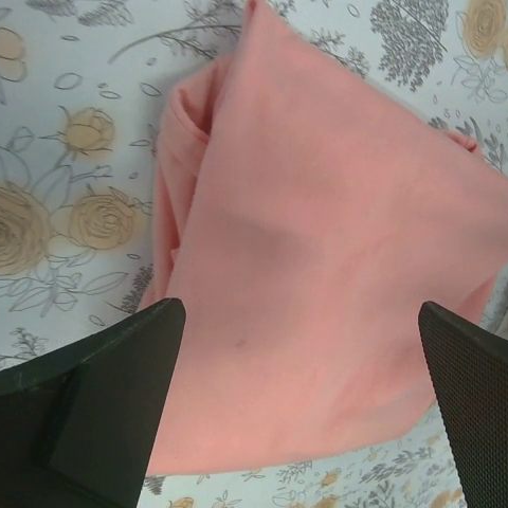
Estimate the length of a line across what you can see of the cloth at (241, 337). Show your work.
True span ≈ 21.9 cm
Opposite edges: (150, 474), (397, 105)
Span in pixels = √((397 − 150)² + (474 − 105)²) = 444 px
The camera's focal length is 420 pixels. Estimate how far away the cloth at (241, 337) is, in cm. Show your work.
Distance from the camera = focal length × true span ÷ span in pixels = 420 × 21.9 ÷ 444 = 20.7 cm
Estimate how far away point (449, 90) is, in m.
0.26
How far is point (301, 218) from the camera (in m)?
0.19
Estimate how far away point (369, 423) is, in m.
0.28
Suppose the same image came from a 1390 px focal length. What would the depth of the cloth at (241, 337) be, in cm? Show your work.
Distance from the camera = focal length × true span ÷ span in pixels = 1390 × 21.9 ÷ 444 = 68.6 cm
